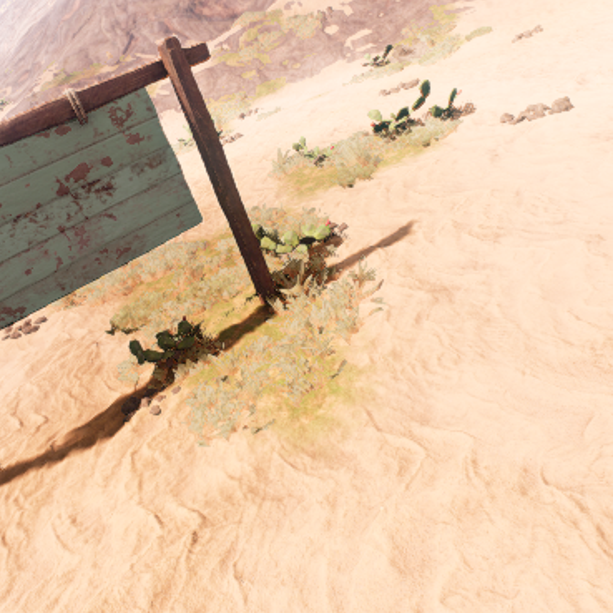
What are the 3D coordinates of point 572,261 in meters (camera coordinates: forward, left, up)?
(3.80, -1.72, 0.33)

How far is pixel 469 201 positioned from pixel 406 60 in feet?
31.7

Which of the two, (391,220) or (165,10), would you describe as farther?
(165,10)

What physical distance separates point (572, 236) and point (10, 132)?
4.01m

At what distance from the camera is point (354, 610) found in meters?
2.28

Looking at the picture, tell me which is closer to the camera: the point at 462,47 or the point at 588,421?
the point at 588,421

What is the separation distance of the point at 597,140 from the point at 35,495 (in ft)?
19.0

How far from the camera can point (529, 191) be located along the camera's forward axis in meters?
4.99

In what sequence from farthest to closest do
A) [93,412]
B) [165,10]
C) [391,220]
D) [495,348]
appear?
1. [165,10]
2. [391,220]
3. [93,412]
4. [495,348]

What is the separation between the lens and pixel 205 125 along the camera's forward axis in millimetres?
3888

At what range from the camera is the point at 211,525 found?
282 centimetres

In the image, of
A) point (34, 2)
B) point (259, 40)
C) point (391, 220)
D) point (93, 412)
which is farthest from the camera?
point (34, 2)

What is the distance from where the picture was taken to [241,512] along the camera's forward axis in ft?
9.27

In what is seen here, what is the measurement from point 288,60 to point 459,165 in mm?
12492

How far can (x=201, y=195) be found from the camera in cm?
883

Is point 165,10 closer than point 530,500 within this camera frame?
No

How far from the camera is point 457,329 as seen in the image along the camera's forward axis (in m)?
3.59

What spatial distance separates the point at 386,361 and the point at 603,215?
2109 mm

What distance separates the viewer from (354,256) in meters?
4.90

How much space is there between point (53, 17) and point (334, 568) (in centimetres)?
2938

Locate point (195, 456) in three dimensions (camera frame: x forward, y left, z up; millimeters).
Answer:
(3305, 696, -888)

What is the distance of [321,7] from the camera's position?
17435 millimetres

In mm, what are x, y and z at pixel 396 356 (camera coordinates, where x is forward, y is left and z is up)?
(3535, -534, -286)
